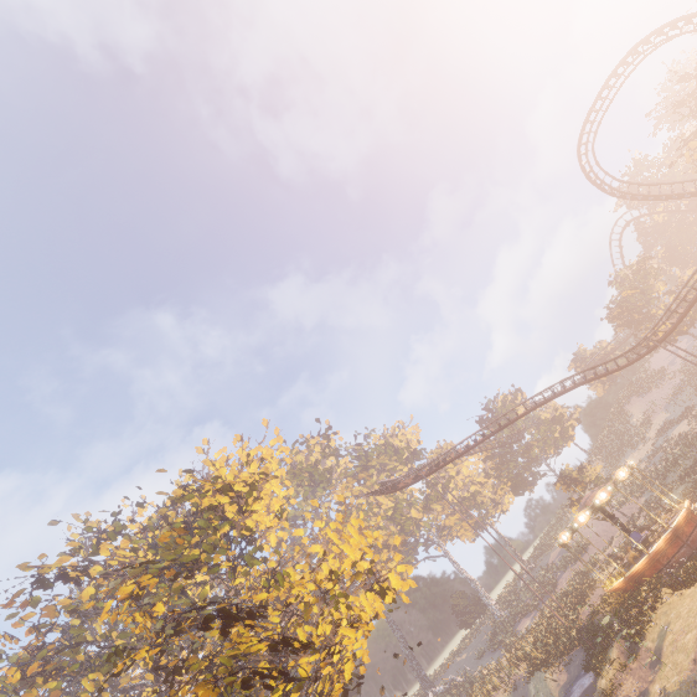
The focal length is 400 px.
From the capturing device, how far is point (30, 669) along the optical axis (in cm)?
2846

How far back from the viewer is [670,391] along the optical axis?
2234 inches

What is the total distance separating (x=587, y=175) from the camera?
35.7m

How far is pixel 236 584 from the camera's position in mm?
19820

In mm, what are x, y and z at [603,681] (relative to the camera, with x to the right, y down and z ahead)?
(12593, 16435, 19047)

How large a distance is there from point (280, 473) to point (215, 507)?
391 centimetres

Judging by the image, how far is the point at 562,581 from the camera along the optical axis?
4385 cm

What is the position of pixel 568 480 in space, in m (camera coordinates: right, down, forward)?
(23.89, 14.34, 42.04)

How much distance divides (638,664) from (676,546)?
27.4 ft

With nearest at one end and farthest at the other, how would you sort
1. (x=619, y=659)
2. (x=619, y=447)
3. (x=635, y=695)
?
(x=635, y=695), (x=619, y=659), (x=619, y=447)

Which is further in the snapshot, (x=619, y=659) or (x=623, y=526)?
(x=623, y=526)

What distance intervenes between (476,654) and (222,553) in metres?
48.8

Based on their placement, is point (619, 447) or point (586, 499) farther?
point (619, 447)

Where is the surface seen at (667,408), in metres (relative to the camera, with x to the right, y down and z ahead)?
(44.69, 8.46, 53.81)

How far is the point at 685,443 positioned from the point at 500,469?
2630 cm

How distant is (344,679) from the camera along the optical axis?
19.9 m

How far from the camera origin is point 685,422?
45.8 meters

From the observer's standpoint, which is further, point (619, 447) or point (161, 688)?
point (619, 447)

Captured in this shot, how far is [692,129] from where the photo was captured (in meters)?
69.7

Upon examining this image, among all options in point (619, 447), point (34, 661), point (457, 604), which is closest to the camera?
point (34, 661)

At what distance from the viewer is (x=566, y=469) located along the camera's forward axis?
41745mm

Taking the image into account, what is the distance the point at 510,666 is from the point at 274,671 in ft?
100

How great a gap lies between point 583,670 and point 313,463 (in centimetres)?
4767
